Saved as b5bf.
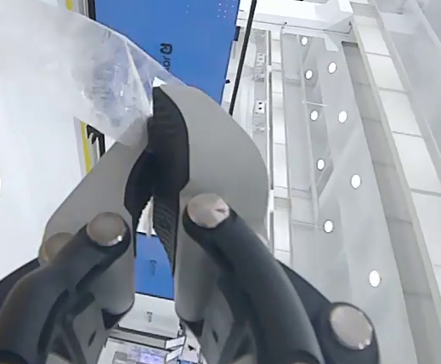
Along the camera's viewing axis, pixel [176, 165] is 0.10 m out.
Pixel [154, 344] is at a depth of 5.94 m.
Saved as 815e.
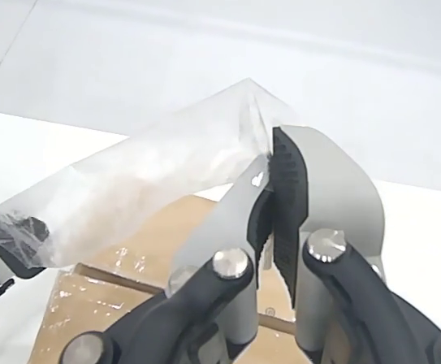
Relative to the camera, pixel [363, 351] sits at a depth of 0.07 m.
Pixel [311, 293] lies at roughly 0.08 m from the camera.
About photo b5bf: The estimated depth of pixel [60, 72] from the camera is 0.11 m.
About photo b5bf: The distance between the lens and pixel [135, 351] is 6.10 m.
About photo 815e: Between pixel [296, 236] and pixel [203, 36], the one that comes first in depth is pixel [296, 236].
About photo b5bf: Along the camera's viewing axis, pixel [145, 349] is 6.08 m out.
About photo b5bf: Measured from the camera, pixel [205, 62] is 2.79 m away.
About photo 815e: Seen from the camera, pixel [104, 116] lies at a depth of 1.43 m.
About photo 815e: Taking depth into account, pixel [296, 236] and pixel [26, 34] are 1.76 m apart.
